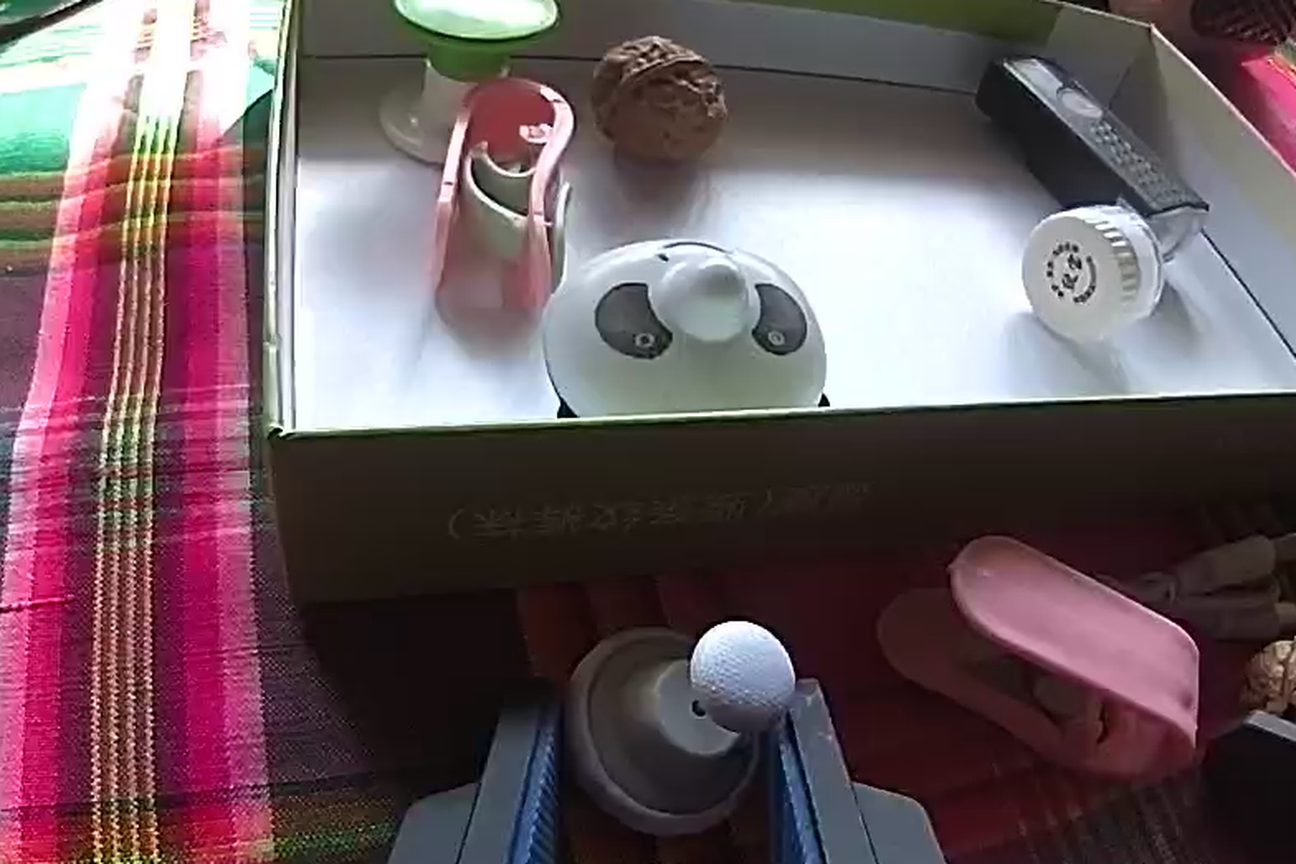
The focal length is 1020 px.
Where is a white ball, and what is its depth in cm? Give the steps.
Pixel: (744, 678)
Opposite edges: (691, 651), (787, 699)
Apparent span = √((787 - 691)² + (699 - 651)²) = 107 px
Physical span ≈ 1.1 cm
Distance from the camera = focal length × physical span / apparent span = 1020 × 1.1 / 107 = 10.5 cm
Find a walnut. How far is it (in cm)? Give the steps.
Pixel: (657, 99)
Opposite edges: (593, 79), (724, 126)
Apparent span = √((724 - 593)² + (126 - 79)²) = 139 px
Physical span ≈ 2.9 cm
Distance from the camera = focal length × physical span / apparent span = 1020 × 2.9 / 139 = 21.3 cm
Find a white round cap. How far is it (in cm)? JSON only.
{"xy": [1095, 273], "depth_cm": 19.1}
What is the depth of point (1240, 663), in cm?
15.9
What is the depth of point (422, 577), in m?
0.133
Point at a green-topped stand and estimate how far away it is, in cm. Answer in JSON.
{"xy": [475, 9], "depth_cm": 18.3}
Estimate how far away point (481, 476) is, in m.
0.118
